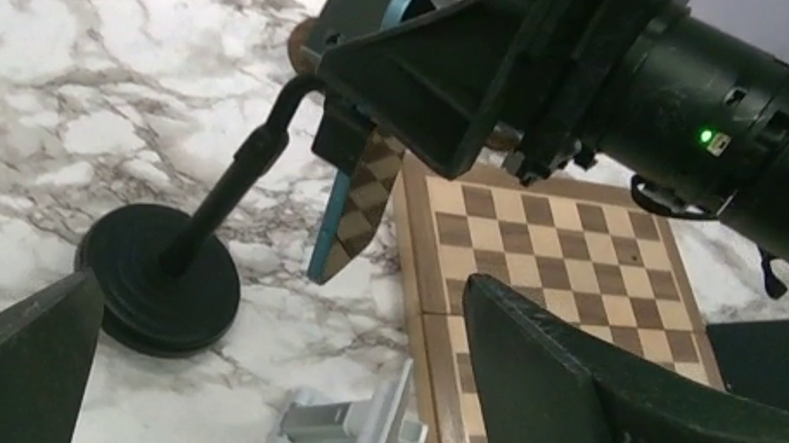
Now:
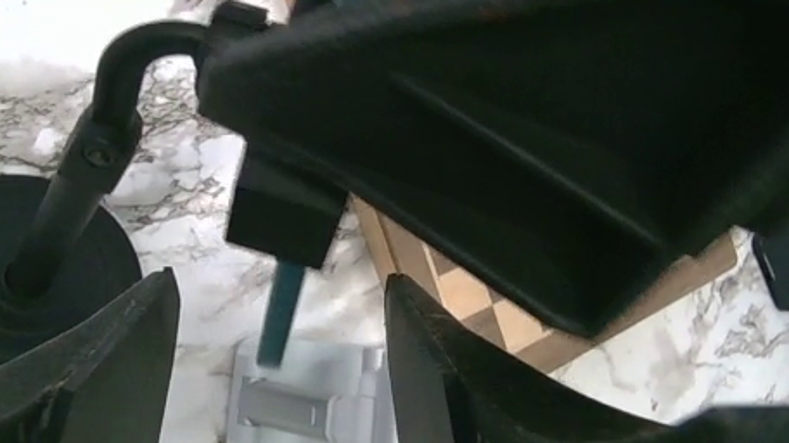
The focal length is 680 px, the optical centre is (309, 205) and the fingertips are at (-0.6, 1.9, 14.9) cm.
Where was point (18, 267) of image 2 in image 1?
[168, 254]
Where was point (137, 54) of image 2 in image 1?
[297, 88]
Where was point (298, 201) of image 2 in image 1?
[347, 125]
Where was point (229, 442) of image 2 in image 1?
out of view
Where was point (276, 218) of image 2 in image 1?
[339, 137]
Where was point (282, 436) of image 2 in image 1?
out of view
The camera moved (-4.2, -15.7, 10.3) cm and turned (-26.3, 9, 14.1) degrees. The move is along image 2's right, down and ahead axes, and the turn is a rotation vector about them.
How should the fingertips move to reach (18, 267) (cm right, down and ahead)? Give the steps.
Match in image 1: (168, 254)
Lens distortion: small
Corrected for the turn = (168, 254) rotated by (26.3, -9, -14.1) degrees = (15, -22)
Disparity in y = -22 - 267 = -289 px
Pixels from centre = -22 - 205 = -227 px
Depth = (focal length · move down - pixels from centre · move ahead) / disparity = (680 · (-15.7) - (-227) · 10.3) / (-289) = (-10676 - (-2338.1)) / (-289) = -8337.9 / (-289) = 28.9 cm
Right of the camera = (x - centre x) · depth / focal length = (18 - 309) · 28.9 / 680 = -12.4 cm
Down from the camera = (y - centre y) · depth / focal length = (267 - 205) · 28.9 / 680 = 2.6 cm
From the fingertips = (right, down, depth) - fingertips = (-12.4, 2.6, 28.9) - (-0.6, 1.9, 14.9) = (-11.8, 0.7, 14.0) cm
Would the fingertips close on that exact spot? no
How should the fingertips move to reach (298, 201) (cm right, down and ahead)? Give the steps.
Match in image 1: (347, 125)
Lens distortion: small
Corrected for the turn = (347, 125) rotated by (26.3, -9, -14.1) degrees = (167, -230)
Disparity in y = -230 - 201 = -431 px
Pixels from centre = -230 - 205 = -435 px
Depth = (focal length · move down - pixels from centre · move ahead) / disparity = (680 · (-15.7) - (-435) · 10.3) / (-431) = (-10676 - (-4480.5)) / (-431) = -6195.5 / (-431) = 14.4 cm
Right of the camera = (x - centre x) · depth / focal length = (298 - 309) · 14.4 / 680 = -0.2 cm
Down from the camera = (y - centre y) · depth / focal length = (201 - 205) · 14.4 / 680 = -0.1 cm
From the fingertips = (right, down, depth) - fingertips = (-0.2, -0.1, 14.4) - (-0.6, 1.9, 14.9) = (0.4, -2.0, -0.5) cm
Would the fingertips close on that exact spot? maybe
